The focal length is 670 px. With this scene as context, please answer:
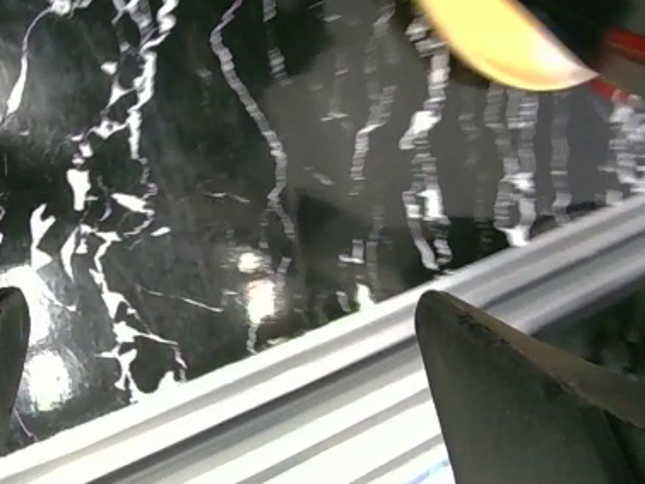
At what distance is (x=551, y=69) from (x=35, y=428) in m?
0.288

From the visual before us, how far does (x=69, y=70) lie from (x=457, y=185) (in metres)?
0.195

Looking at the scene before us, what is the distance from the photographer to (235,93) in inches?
9.93

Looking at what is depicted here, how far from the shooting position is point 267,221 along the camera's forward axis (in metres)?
0.272

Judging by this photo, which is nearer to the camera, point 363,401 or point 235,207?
point 235,207

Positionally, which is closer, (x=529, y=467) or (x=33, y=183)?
(x=529, y=467)

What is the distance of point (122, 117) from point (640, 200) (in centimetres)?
33.8

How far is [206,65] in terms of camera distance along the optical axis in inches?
9.55

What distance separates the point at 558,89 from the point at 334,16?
151mm

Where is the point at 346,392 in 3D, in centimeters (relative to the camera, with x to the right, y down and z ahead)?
(1.0, 7.0, 31.8)

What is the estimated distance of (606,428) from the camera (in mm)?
82

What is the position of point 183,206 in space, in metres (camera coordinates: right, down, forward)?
(-0.053, -0.014, 0.248)

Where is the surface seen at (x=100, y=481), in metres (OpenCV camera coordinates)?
(-0.087, 0.094, 0.255)

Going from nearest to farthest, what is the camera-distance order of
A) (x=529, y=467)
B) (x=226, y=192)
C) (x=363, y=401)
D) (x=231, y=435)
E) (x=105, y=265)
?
1. (x=529, y=467)
2. (x=105, y=265)
3. (x=226, y=192)
4. (x=231, y=435)
5. (x=363, y=401)

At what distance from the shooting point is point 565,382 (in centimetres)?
9.7

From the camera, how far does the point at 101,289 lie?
0.234 m

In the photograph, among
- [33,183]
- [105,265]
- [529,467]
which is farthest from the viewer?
[105,265]

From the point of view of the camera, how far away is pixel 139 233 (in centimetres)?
23.9

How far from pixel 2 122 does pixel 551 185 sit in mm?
286

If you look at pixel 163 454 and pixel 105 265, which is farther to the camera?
pixel 163 454

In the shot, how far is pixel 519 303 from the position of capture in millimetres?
388

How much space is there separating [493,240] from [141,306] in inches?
7.62

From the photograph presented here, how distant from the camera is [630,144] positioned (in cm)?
41.4
